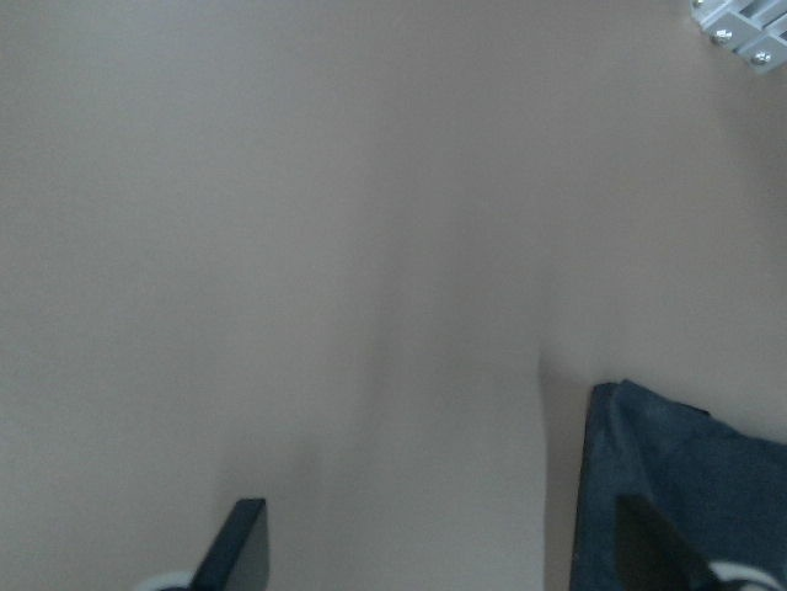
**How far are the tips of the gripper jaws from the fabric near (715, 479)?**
About 0.16 m

